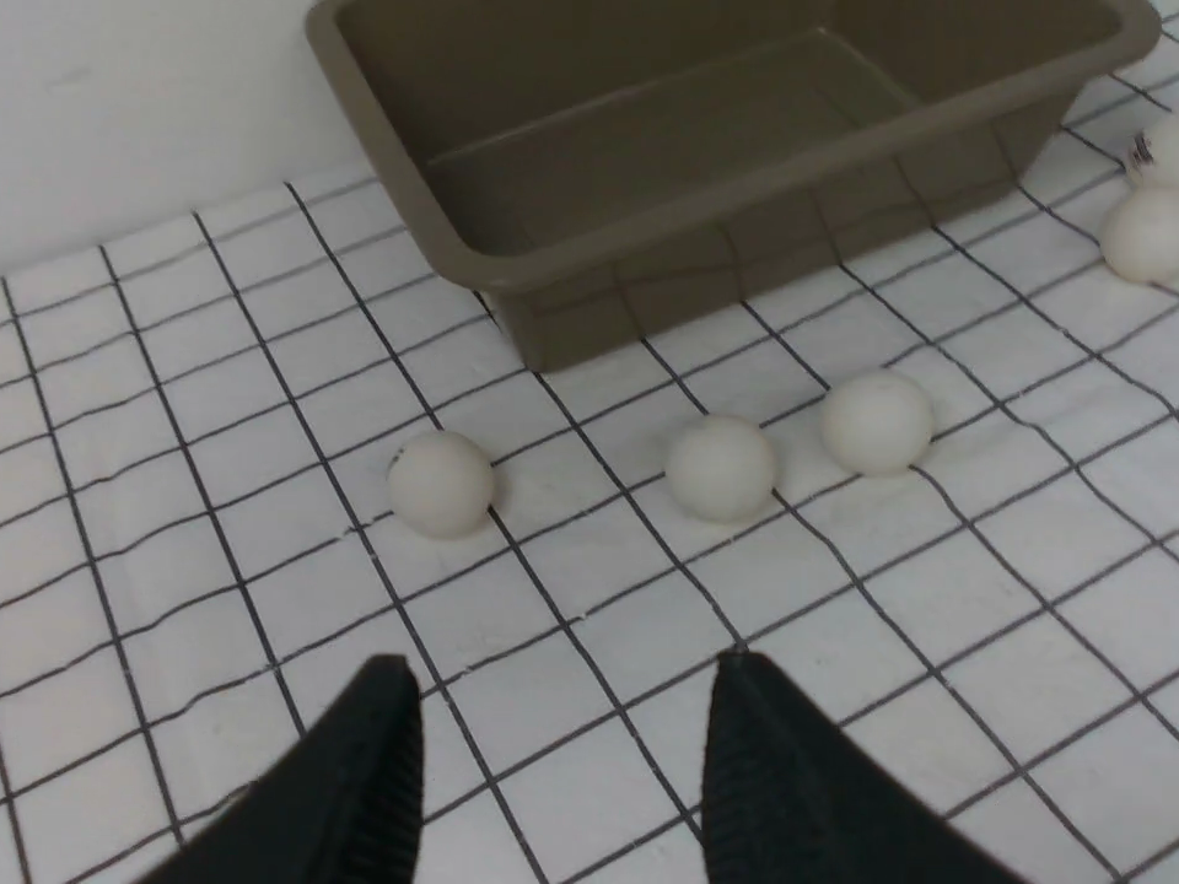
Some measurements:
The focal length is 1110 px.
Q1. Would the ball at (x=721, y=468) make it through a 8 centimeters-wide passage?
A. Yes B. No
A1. A. Yes

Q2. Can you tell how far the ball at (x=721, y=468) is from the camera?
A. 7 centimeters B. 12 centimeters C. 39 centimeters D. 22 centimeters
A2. C. 39 centimeters

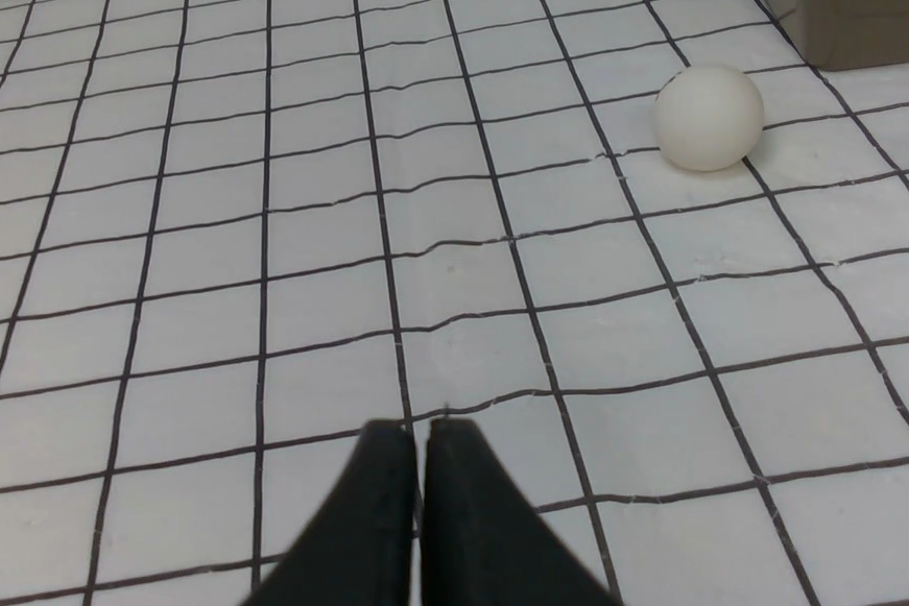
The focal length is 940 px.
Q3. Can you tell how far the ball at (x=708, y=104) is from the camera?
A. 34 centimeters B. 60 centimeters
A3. A. 34 centimeters

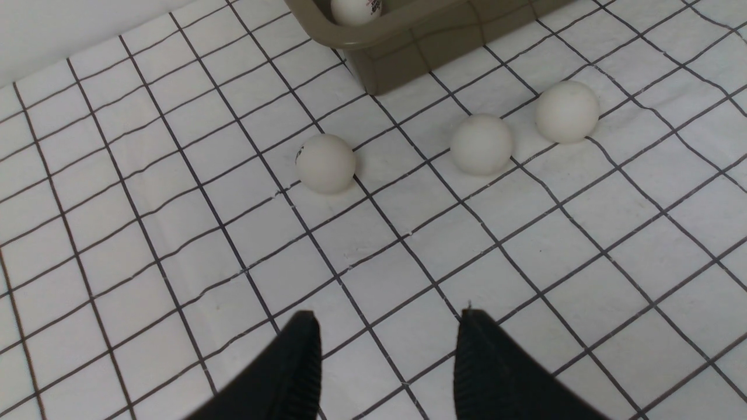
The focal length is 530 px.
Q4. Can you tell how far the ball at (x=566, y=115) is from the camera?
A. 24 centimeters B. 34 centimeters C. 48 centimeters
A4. B. 34 centimeters

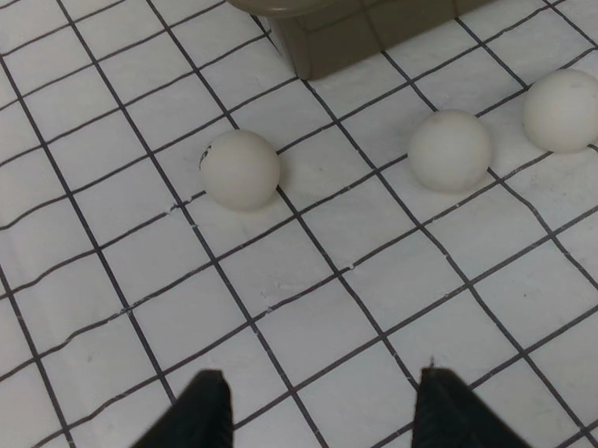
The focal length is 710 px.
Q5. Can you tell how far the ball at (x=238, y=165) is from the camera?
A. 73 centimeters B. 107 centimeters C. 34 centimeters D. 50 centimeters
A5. C. 34 centimeters

